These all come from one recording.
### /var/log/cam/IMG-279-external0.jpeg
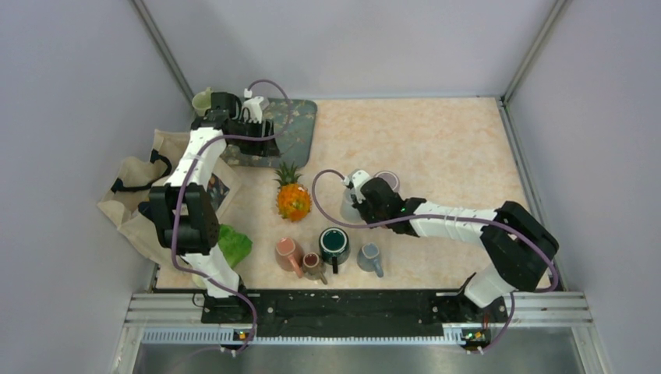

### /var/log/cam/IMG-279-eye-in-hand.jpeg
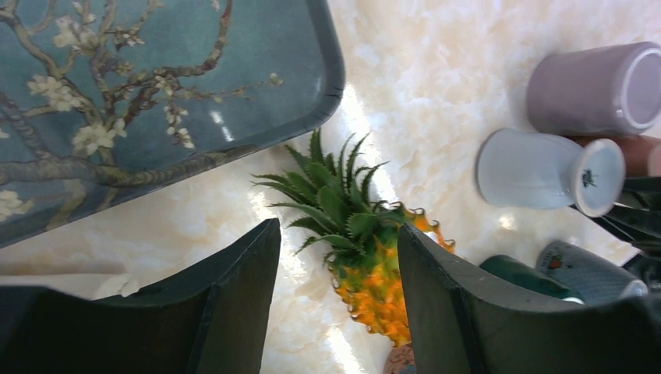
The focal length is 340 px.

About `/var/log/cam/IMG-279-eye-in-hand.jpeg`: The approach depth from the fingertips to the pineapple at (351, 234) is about 48 mm.
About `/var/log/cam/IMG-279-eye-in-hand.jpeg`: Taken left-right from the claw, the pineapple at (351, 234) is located 11 mm right.
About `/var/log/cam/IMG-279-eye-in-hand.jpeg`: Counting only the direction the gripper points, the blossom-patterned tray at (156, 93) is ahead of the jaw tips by 119 mm.
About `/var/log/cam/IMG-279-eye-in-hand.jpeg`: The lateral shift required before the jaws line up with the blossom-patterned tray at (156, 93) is 126 mm left.
